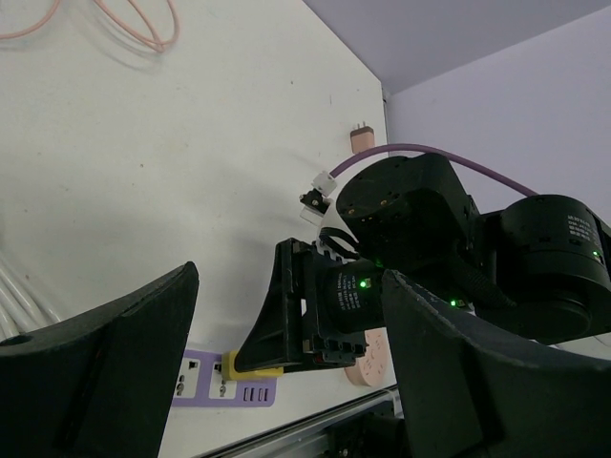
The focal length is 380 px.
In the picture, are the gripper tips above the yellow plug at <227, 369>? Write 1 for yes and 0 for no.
1
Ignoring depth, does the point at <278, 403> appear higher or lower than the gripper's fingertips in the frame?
lower
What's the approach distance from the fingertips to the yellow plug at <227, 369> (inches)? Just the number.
1.7
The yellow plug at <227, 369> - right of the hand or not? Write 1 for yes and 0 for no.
0
